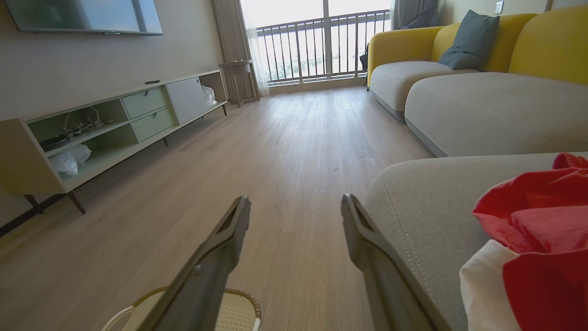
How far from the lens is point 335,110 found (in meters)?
2.422

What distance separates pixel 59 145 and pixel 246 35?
10.015 feet

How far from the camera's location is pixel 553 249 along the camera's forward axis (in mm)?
149

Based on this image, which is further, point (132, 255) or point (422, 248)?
point (132, 255)

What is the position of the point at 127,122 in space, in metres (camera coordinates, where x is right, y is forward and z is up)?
(-1.038, 1.423, 0.284)

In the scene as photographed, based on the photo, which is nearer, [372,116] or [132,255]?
[132,255]

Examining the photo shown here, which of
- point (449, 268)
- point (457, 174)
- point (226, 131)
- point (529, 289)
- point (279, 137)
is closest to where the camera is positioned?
point (529, 289)

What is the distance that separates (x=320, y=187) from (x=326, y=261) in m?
0.434

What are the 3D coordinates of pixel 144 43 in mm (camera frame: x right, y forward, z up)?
(-1363, 2076, 1139)

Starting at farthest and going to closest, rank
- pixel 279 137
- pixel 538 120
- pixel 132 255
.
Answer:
pixel 279 137
pixel 132 255
pixel 538 120

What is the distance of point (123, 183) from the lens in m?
1.457

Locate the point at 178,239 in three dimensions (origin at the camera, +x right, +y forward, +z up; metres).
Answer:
(-0.448, 0.899, -0.282)

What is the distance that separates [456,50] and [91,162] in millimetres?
2510

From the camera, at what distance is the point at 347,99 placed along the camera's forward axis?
9.042 ft

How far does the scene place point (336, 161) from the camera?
4.366ft

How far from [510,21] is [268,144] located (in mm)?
1694

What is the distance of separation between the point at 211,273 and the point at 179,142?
89.67 inches

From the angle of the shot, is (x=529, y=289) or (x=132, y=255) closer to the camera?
(x=529, y=289)

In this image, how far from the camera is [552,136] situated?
0.546 metres

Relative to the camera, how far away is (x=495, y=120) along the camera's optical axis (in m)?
0.712

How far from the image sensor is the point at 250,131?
2.117 m

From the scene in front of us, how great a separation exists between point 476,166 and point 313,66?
3864 millimetres

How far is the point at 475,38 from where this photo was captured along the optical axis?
4.844ft
